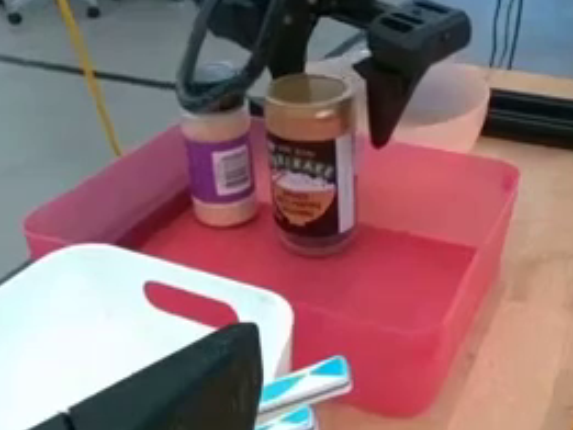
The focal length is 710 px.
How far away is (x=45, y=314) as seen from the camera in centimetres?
36.7

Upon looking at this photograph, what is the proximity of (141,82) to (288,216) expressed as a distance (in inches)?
110.45

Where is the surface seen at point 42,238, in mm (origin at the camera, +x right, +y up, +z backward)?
(-131, -13, -423)

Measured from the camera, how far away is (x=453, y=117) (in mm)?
572

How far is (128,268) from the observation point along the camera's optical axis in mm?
371

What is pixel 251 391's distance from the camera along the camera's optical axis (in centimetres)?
10.5

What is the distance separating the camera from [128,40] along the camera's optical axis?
3.629 meters

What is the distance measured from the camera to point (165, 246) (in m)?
0.520

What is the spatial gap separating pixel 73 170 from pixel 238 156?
2.090 meters

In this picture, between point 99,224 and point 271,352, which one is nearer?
point 271,352

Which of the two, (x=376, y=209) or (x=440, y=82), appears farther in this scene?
(x=440, y=82)

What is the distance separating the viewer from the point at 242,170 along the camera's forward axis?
519 millimetres

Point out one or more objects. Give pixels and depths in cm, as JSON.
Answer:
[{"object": "brown jar", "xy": [312, 156], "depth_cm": 45.6}, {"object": "red bin", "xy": [413, 290], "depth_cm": 45.4}]

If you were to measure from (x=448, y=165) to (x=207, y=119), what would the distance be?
16.5 centimetres

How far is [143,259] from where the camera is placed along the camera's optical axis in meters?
0.367

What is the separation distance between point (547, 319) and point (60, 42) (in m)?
3.554

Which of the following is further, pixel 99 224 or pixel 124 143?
pixel 124 143

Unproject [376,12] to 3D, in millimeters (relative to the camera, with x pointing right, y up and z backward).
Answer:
(51, 113, -393)
